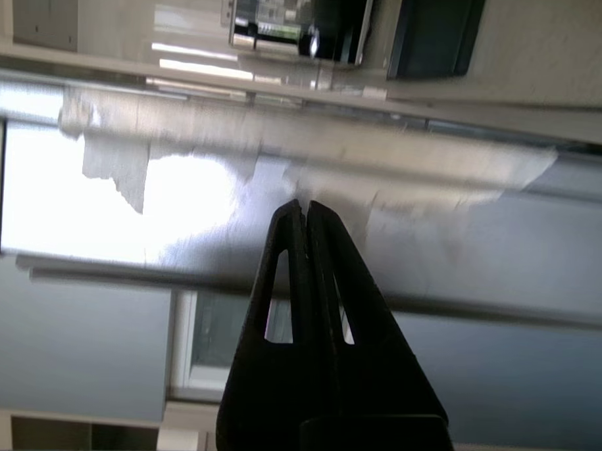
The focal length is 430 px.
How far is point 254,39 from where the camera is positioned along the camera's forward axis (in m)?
0.866

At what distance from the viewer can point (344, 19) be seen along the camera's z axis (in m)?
0.849

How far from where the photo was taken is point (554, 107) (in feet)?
2.743

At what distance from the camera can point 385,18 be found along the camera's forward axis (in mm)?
856

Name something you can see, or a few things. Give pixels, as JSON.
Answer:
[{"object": "shiny grey fridge panel", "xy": [439, 252]}]

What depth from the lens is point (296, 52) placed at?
2.854 feet

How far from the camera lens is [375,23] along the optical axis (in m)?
0.857

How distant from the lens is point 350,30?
2.802 ft
